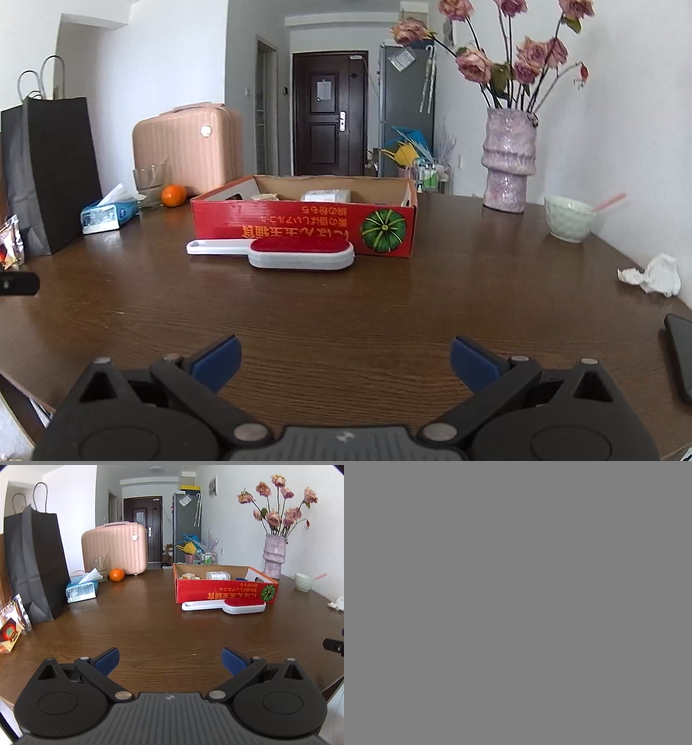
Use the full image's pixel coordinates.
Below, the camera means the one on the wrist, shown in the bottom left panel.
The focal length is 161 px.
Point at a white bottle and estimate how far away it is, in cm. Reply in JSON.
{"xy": [218, 575], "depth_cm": 55.4}
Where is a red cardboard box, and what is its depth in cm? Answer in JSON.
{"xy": [225, 593], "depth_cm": 41.8}
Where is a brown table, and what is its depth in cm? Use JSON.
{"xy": [161, 628], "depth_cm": 33.1}
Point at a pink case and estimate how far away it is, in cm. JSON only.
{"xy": [116, 550], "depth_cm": 63.1}
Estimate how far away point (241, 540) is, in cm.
144.0
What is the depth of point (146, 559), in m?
0.687
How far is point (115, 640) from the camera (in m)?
0.293
